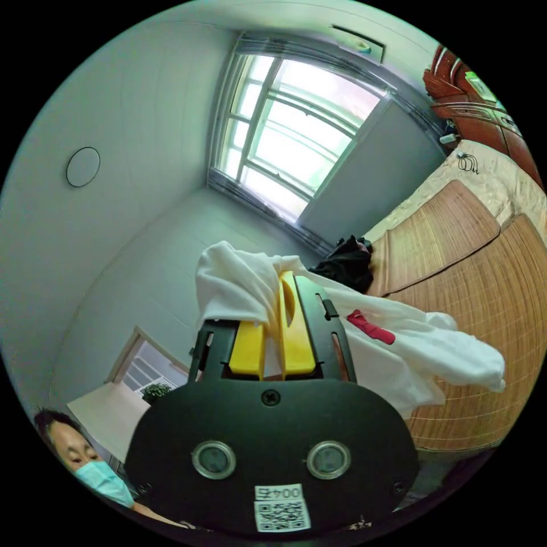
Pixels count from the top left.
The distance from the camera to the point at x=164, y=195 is 237.9 centimetres.
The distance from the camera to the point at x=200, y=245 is 267.4 centimetres.
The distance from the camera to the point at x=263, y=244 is 311.6 centimetres.
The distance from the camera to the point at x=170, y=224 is 264.3 centimetres.
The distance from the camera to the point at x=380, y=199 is 189.8 centimetres.
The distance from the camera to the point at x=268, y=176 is 269.4 centimetres.
